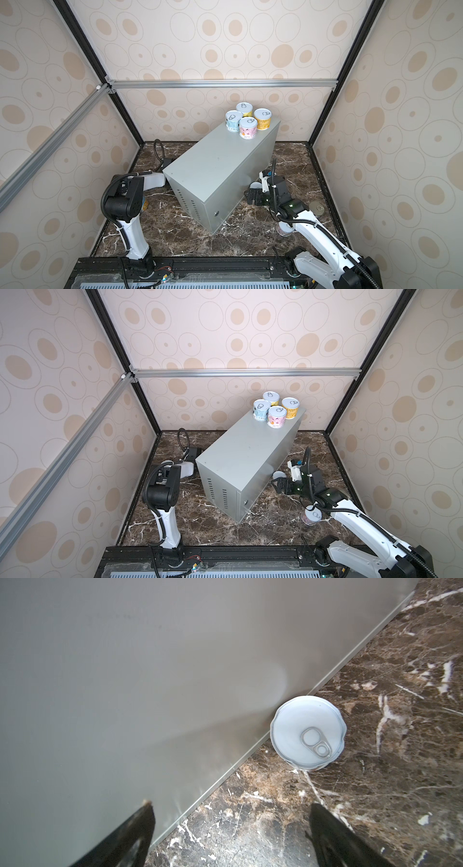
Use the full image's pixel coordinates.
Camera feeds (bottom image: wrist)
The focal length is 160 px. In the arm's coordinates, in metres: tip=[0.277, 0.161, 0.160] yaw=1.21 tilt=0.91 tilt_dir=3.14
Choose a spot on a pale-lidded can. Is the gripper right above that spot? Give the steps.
Pale-lidded can: at (308, 733)
Going straight down, the gripper lands at: (275, 797)
Error right in the image: about 0.052 m
Error up in the image: about 0.063 m
Image right, in the arm's axes = (cos(yaw), sin(yaw)) = (cos(1.21), sin(1.21)) = (0.353, 0.936)
Image up, in the arm's axes = (-sin(yaw), cos(yaw)) = (-0.936, 0.353)
Move = error right * image right + error up * image up = 0.052 * (0.353, 0.936) + 0.063 * (-0.936, 0.353) = (-0.041, 0.071) m
Target = tip + move = (0.277, 0.161) + (-0.041, 0.071) = (0.236, 0.232) m
Length of the move = sqrt((-0.041)^2 + 0.071^2) = 0.082 m
Lined up (within 0.02 m)? 0.082 >= 0.02, so no
